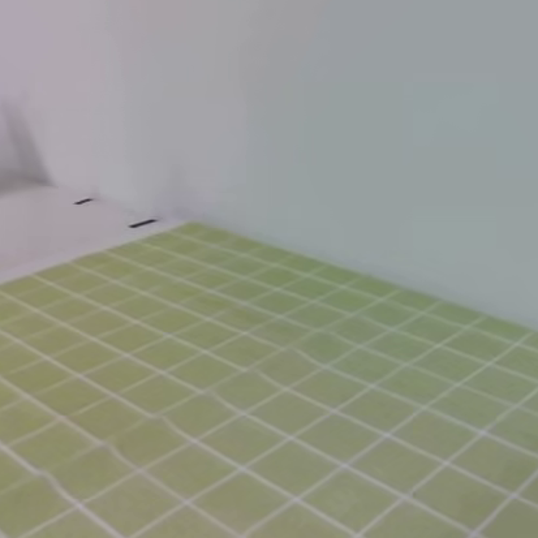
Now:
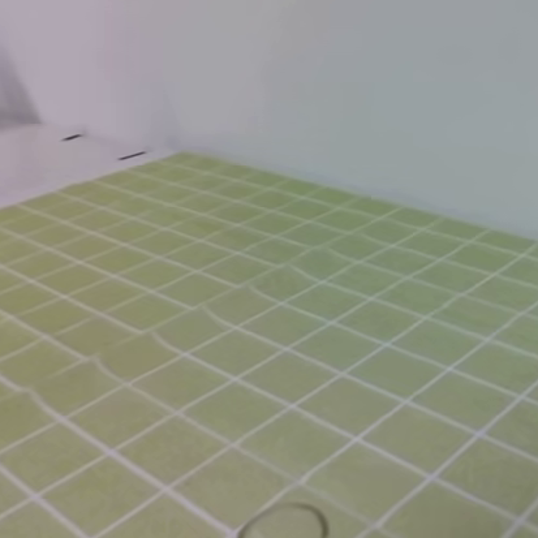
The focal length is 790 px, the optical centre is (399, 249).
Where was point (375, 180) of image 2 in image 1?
[377, 261]
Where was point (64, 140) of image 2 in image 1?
[76, 204]
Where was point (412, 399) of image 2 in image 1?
[411, 494]
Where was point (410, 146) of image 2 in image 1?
[412, 231]
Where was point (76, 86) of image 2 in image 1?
[89, 153]
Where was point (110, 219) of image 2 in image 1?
[121, 293]
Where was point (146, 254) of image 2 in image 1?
[157, 332]
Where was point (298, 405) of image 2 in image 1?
[302, 498]
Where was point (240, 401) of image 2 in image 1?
[247, 492]
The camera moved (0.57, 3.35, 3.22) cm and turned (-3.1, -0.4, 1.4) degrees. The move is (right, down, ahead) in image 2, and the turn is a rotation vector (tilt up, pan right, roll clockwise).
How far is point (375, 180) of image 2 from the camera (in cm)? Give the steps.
In image 1: (377, 261)
Lens distortion: small
Corrected for the turn = (377, 261) rotated by (3.1, 0.4, -1.4) degrees = (382, 219)
Parallax in y = 219 − 180 = 39 px
Pixels from centre = 219 − 249 = -30 px
Depth = (focal length × move down − pixels from centre × move ahead) / parallax = (790 × 3.35 − (-30) × 3.22) / 39 = (2646.5 − (-96.6)) / 39 = 2743.1 / 39 = 70.3 cm
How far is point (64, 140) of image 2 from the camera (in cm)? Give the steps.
In image 1: (76, 204)
Lens distortion: small
Corrected for the turn = (76, 204) rotated by (3.1, 0.4, -1.4) degrees = (80, 169)
Parallax in y = 169 − 140 = 29 px
Pixels from centre = 169 − 249 = -80 px
Depth = (focal length × move down − pixels from centre × move ahead) / parallax = (790 × 3.35 − (-80) × 3.22) / 29 = (2646.5 − (-257.6)) / 29 = 2904.1 / 29 = 100.1 cm
